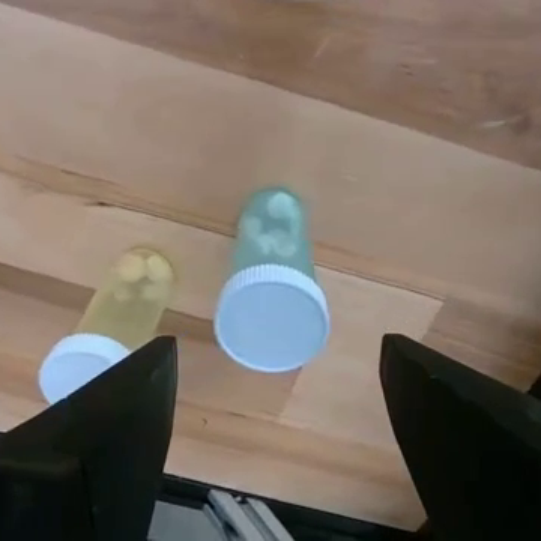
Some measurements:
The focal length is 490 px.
1. Suppose a calibration error shifted a marker from the yellow bottle located at column 111, row 322 to the green bottle located at column 271, row 286. In which direction is the shift, left or right?
Right
2. Suppose someone mistakenly exchanged the positions of the yellow bottle located at column 111, row 322 and the green bottle located at column 271, row 286. Would the yellow bottle located at column 111, row 322 end up on the right or left of the green bottle located at column 271, row 286 from this camera's view?
Right
